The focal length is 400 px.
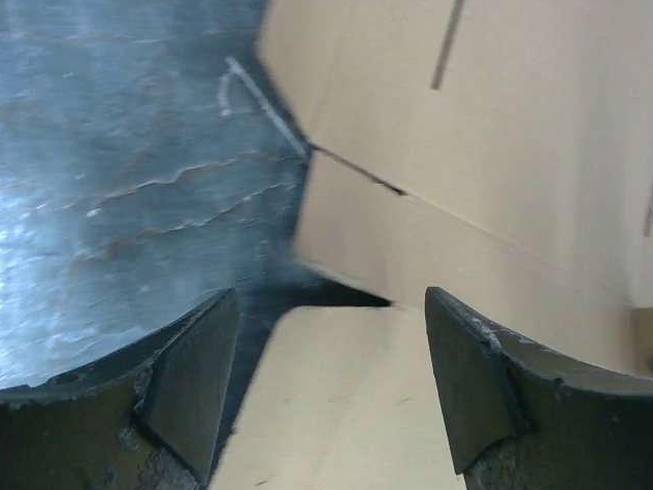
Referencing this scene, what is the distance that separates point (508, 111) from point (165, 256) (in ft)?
0.755

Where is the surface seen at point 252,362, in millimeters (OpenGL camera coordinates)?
(-36, -58, -198)

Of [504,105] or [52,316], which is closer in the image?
[52,316]

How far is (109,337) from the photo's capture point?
167 millimetres

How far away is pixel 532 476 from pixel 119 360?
84 mm

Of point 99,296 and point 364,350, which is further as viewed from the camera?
point 364,350

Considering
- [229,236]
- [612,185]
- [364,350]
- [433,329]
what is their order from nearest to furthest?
[433,329]
[229,236]
[364,350]
[612,185]

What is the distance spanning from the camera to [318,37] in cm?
19.5

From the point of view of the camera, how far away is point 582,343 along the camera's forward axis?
13.00 inches

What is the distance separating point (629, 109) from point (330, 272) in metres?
0.314

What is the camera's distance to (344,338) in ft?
0.714

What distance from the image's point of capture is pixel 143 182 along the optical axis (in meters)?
0.166

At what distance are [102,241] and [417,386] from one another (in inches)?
7.40

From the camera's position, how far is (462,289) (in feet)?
0.841

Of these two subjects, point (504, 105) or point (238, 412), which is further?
point (504, 105)

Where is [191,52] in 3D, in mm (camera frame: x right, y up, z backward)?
(-57, 81, -168)

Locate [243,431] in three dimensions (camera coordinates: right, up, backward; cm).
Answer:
(-4.1, -9.2, -19.8)

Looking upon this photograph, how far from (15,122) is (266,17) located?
0.359 ft

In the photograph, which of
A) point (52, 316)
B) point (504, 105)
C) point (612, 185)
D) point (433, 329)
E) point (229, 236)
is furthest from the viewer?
point (612, 185)

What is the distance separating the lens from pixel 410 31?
0.220 m

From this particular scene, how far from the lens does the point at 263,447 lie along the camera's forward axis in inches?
8.01

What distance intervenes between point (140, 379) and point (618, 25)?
0.412 metres

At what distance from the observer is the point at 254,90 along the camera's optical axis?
7.21 inches
